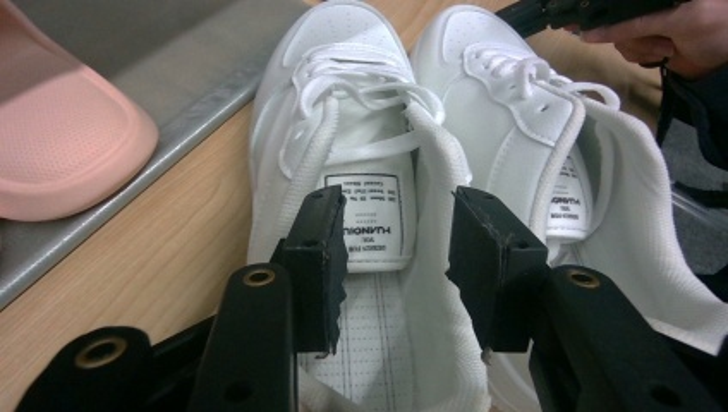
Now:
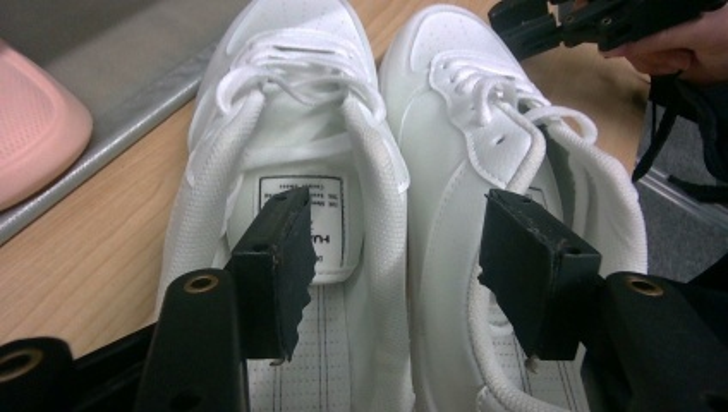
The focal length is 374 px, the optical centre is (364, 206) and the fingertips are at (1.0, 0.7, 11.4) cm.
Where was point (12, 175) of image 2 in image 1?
[92, 181]
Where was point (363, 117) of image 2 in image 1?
[429, 118]
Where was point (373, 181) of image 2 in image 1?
[444, 173]
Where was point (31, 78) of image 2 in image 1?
[106, 91]
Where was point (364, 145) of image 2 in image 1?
[437, 142]
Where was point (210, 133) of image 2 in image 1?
[299, 133]
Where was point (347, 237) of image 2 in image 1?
[405, 229]
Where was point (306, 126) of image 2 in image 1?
[364, 129]
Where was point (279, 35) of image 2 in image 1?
[331, 48]
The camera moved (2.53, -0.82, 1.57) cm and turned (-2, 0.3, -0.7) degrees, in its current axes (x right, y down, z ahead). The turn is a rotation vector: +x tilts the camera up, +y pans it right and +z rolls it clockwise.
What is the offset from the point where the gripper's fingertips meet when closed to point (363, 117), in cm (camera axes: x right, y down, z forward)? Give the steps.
Match in image 1: (429, 118)
Lens distortion: small
With the camera's turn undone = (429, 118) rotated by (2, -0.3, 0.7) degrees = (429, 105)
Parallax in x = 429 - 363 = 66 px
Pixels from centre = 429 - 364 = 65 px
Depth = (focal length × move right - pixels from centre × move ahead) / parallax = (374 × 2.53 - 65 × 1.57) / 66 = (946.22 - 102.05) / 66 = 844.17 / 66 = 12.8 cm
Right of the camera = (x - centre x) × depth / focal length = (363 - 364) × 12.8 / 374 = 0.0 cm
Down from the camera = (y - centre y) × depth / focal length = (117 - 206) × 12.8 / 374 = -3.0 cm
Offset = (right, down, depth) - fingertips = (0.0, -3.0, 12.8) - (1.0, 0.7, 11.4) = (-1.0, -3.7, 1.4) cm
Would the fingertips close on that exact spot? no
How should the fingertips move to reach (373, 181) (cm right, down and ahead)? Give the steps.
Match in image 1: (444, 173)
Lens distortion: small
With the camera's turn undone = (444, 173) rotated by (2, -0.3, 0.7) degrees = (443, 161)
Parallax in x = 443 - 373 = 70 px
Pixels from centre = 443 - 364 = 79 px
Depth = (focal length × move right - pixels from centre × move ahead) / parallax = (374 × 2.53 - 79 × 1.57) / 70 = (946.22 - 124.03) / 70 = 822.19 / 70 = 11.7 cm
Right of the camera = (x - centre x) × depth / focal length = (373 - 364) × 11.7 / 374 = 0.3 cm
Down from the camera = (y - centre y) × depth / focal length = (181 - 206) × 11.7 / 374 = -0.8 cm
Offset = (right, down, depth) - fingertips = (0.3, -0.8, 11.7) - (1.0, 0.7, 11.4) = (-0.7, -1.5, 0.3) cm
Would the fingertips close on that exact spot? maybe
